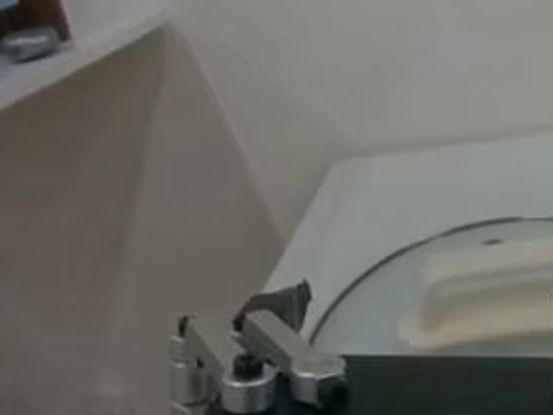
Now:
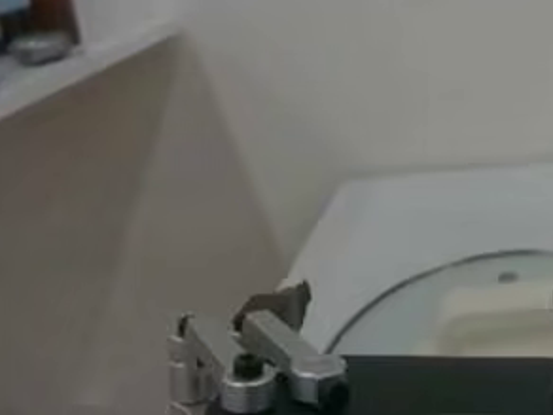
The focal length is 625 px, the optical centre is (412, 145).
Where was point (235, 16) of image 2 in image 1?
[221, 4]
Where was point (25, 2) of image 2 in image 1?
[13, 1]
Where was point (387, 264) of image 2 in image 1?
[378, 238]
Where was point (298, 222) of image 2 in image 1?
[294, 205]
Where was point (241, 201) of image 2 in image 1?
[238, 188]
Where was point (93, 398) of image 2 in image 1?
[106, 389]
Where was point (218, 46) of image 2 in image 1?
[206, 35]
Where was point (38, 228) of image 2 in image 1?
[42, 224]
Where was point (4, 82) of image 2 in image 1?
out of view
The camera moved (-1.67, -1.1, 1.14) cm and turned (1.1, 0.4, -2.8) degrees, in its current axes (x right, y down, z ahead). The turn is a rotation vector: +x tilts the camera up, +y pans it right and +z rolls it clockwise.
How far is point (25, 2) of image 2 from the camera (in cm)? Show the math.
Same point in image 1: (13, 1)
Lens distortion: small
With the camera's turn undone = (13, 1) rotated by (-1.1, -0.4, 2.8) degrees = (16, -6)
Parallax in x = 16 - 25 = -9 px, too small to triangulate
Estimated depth: about 57.8 cm
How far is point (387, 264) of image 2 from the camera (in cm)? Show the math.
Same point in image 1: (378, 238)
Lens distortion: small
With the camera's turn undone = (378, 238) rotated by (-1.1, -0.4, 2.8) degrees = (369, 248)
Parallax in x = 369 - 387 = -18 px
Pixels from centre = 369 - 412 = -43 px
Depth = (focal length * move right - pixels from centre * move ahead) / parallax = (625 * (-1.67) - (-43) * 1.14) / (-18) = (-1043.75 - (-49.02)) / (-18) = -994.73 / (-18) = 55.3 cm
